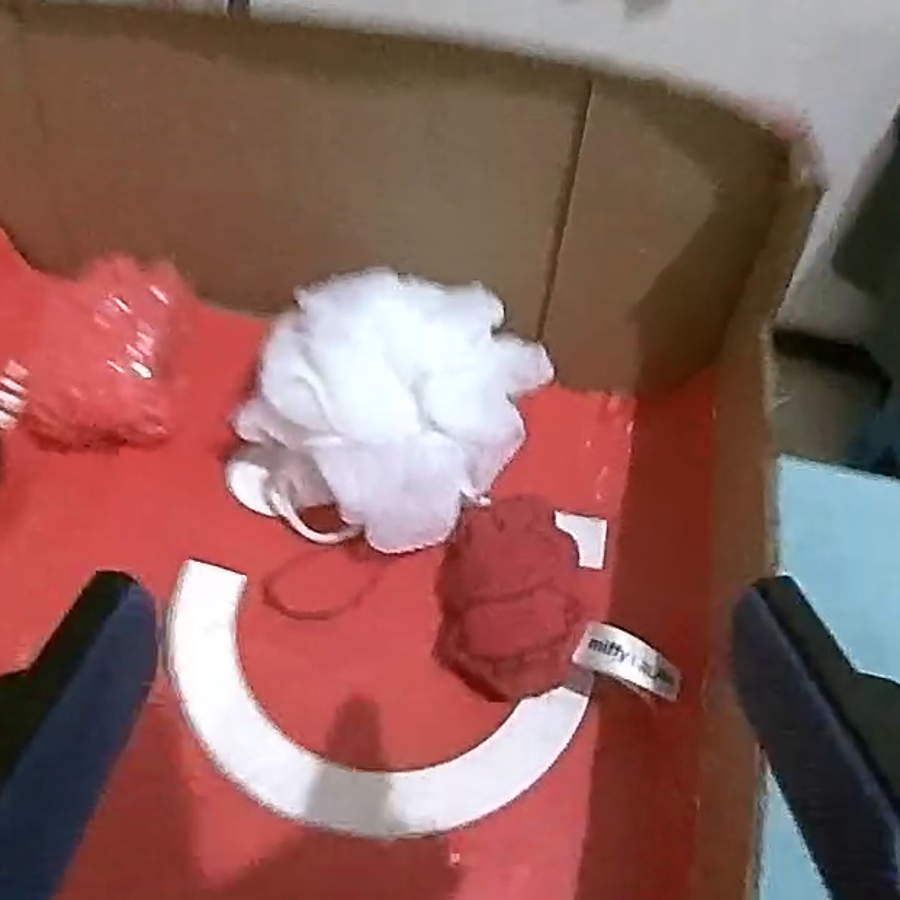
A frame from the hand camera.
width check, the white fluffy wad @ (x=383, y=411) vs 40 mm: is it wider yes
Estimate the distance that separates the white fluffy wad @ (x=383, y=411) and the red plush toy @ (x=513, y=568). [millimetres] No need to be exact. 63
